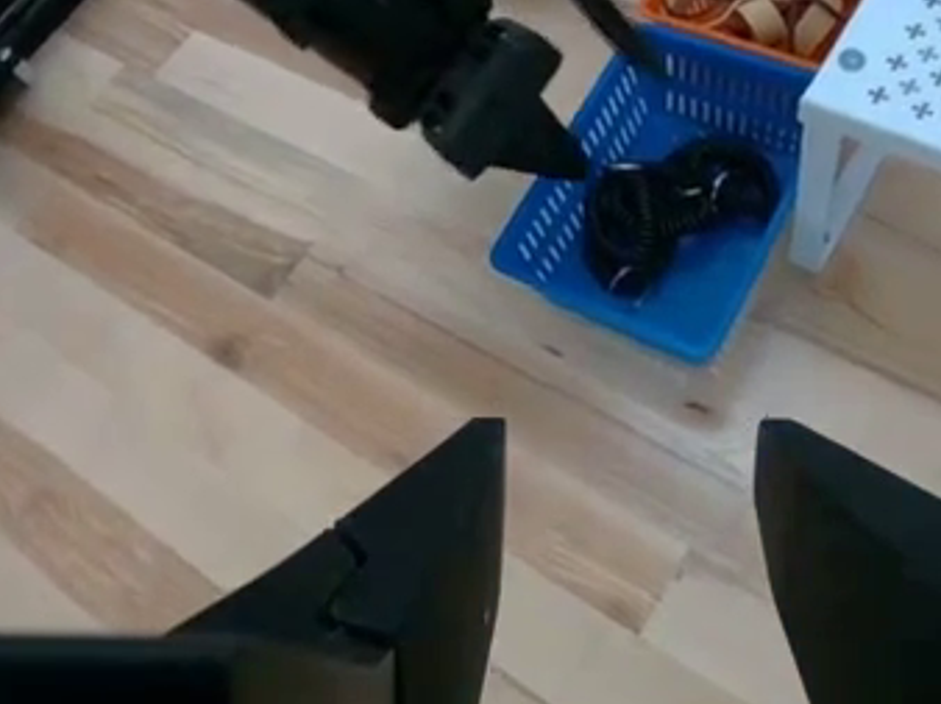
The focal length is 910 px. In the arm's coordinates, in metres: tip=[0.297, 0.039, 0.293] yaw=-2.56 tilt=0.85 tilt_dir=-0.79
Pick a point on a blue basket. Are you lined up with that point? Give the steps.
Blue basket: at (728, 96)
Going straight down, the gripper lands at: (737, 668)
Error right in the image: about 0.021 m
Error up in the image: about 0.270 m
Image right, in the arm's axes = (cos(yaw), sin(yaw)) = (cos(-2.56), sin(-2.56)) = (-0.836, -0.549)
Image up, in the arm's axes = (-sin(yaw), cos(yaw)) = (0.549, -0.836)
Move = error right * image right + error up * image up = 0.021 * (-0.836, -0.549) + 0.270 * (0.549, -0.836) = (0.131, -0.237) m
Goal = tip + move = (0.297, 0.039) + (0.131, -0.237) = (0.428, -0.198) m
Length of the move = sqrt(0.131^2 + (-0.237)^2) = 0.271 m
Lined up (within 0.02 m)? 0.271 >= 0.02, so no
